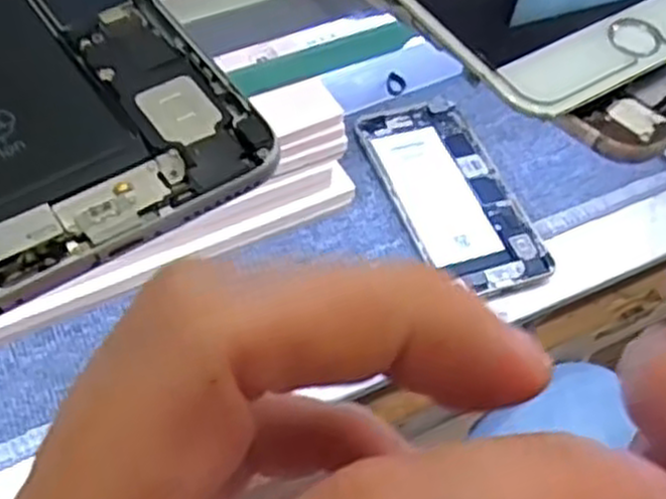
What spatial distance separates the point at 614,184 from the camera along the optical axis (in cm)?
54.3

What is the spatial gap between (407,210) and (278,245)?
0.282 feet

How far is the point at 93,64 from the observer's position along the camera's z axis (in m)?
0.175

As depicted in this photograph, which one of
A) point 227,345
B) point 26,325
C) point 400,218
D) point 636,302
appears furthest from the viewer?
point 636,302

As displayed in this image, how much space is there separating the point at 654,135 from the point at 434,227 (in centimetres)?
33.4

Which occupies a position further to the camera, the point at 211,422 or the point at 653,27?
the point at 653,27

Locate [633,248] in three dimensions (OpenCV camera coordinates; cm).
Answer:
(19.4, 0.0, 52.4)

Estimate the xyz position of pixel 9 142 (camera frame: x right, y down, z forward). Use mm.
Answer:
(-66, -22, 160)

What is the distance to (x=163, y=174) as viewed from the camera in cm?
15.8

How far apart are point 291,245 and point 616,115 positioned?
1.092 feet

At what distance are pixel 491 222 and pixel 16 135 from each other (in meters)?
0.385

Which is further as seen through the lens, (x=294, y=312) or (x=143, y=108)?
(x=143, y=108)

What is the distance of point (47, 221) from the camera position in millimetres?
147

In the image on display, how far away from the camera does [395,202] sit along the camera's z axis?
51.4 cm

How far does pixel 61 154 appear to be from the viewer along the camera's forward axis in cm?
16.0

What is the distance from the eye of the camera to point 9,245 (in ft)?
0.469

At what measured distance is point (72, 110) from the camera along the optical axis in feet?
0.547

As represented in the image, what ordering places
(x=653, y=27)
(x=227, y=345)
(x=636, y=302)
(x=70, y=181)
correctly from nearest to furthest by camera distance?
(x=227, y=345), (x=70, y=181), (x=653, y=27), (x=636, y=302)

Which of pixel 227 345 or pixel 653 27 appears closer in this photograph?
pixel 227 345

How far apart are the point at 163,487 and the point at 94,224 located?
0.257ft

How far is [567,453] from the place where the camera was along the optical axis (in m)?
0.086

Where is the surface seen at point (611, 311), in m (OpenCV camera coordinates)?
(0.201, 0.045, 0.583)

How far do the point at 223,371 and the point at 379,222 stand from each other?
1.412ft
